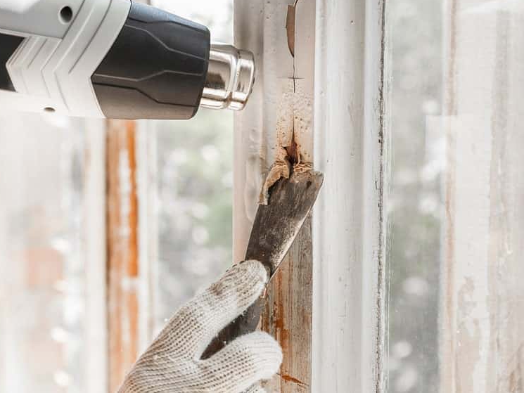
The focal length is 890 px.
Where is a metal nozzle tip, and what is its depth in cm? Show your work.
Pixel: (228, 78)
Edges: (221, 109), (234, 46)
Apparent size = sqrt((234 - 221)^2 + (109 - 46)^2) = 64 px
Actual size: about 3.4 cm
Distance from the camera = focal length * actual size / apparent size = 890 * 3.4 / 64 = 47.3 cm
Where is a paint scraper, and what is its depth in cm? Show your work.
Pixel: (273, 239)
Edges: (207, 357), (307, 164)
Apparent size = sqrt((307 - 207)^2 + (357 - 164)^2) = 217 px
Actual size: about 11.5 cm
Distance from the camera = focal length * actual size / apparent size = 890 * 11.5 / 217 = 47.2 cm
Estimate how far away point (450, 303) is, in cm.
46.5
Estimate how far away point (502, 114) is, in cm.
44.1
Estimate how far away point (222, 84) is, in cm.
47.5
